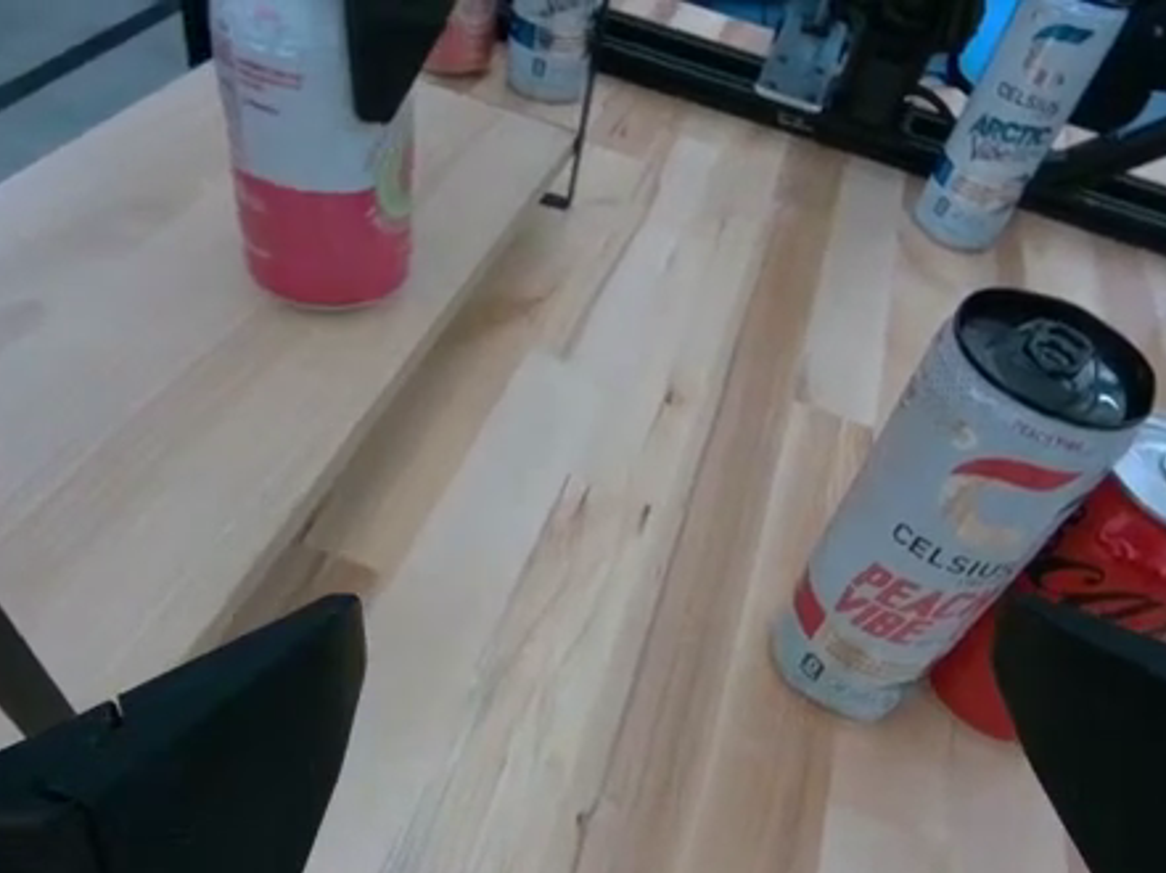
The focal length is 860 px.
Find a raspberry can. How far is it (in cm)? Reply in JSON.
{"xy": [318, 160], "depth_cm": 29.5}
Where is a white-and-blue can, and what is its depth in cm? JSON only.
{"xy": [553, 54], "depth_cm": 56.9}
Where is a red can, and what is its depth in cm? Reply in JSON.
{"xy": [1148, 559], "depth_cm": 24.5}
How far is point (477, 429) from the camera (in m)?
0.382
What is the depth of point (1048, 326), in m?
0.231
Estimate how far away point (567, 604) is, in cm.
33.2
